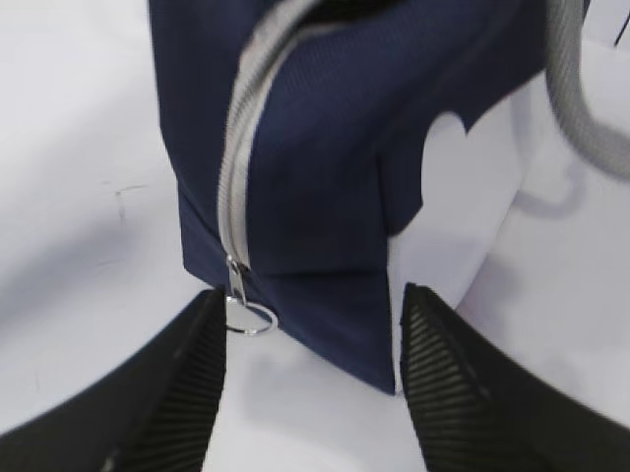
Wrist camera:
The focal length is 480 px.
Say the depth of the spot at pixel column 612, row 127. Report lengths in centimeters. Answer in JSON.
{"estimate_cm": 37.3}
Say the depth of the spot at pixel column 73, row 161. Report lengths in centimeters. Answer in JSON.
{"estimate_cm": 35.5}
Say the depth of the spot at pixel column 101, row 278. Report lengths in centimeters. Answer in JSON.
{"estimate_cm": 28.8}
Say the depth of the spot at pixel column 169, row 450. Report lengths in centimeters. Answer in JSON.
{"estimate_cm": 7.7}
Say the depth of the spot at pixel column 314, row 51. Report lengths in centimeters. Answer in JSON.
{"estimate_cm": 12.3}
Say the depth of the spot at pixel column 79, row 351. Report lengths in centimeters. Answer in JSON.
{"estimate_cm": 25.8}
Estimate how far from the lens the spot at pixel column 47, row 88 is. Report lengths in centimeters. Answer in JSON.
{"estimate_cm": 41.6}
